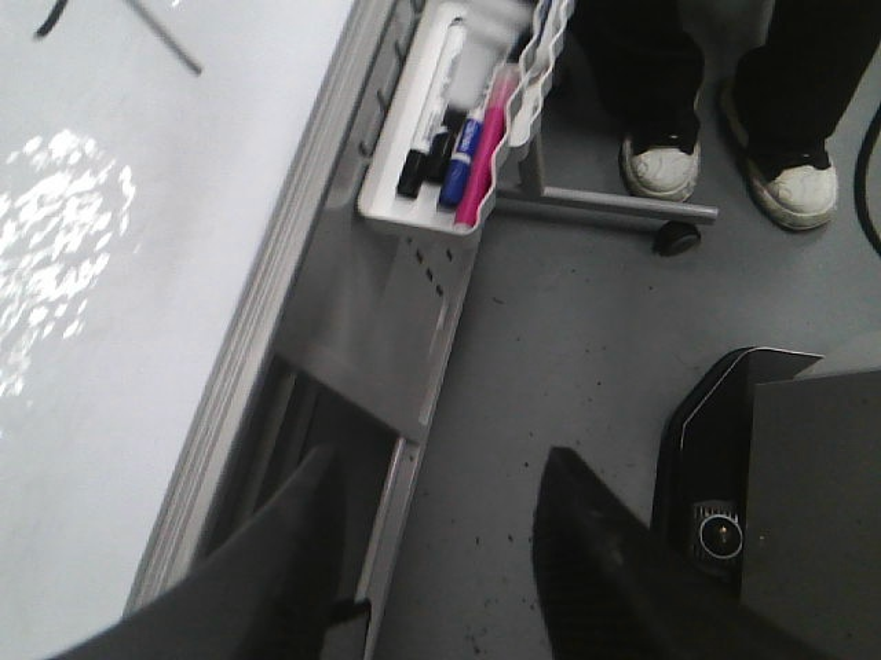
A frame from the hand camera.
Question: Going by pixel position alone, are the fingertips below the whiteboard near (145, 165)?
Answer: yes

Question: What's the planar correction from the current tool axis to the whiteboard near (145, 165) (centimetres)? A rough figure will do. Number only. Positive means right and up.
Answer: [-11, 3]

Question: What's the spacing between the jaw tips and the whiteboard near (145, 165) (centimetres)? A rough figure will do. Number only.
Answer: 20

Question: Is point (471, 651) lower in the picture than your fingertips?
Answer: yes

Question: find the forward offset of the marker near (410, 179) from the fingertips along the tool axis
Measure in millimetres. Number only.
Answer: 369

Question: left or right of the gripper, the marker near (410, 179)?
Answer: left

